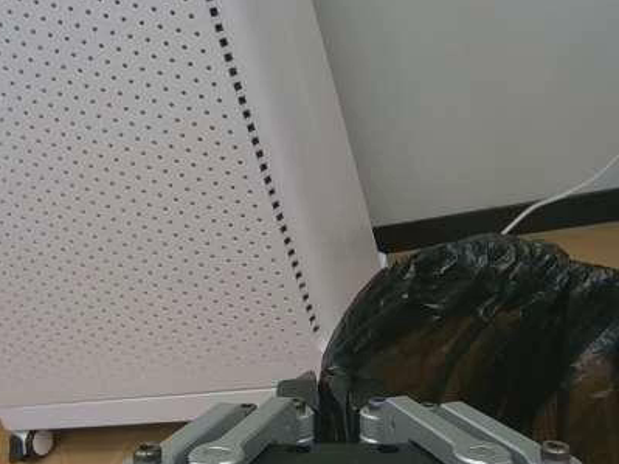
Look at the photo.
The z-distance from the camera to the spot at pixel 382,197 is 116.4 centimeters.
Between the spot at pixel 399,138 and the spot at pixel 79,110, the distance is 62.5 centimeters.
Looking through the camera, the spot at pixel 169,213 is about 65.2 centimeters away.
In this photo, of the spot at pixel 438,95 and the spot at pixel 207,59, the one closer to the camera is the spot at pixel 207,59.
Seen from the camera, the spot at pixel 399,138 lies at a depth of 110.6 centimeters.
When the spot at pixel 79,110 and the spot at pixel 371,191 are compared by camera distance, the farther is the spot at pixel 371,191.
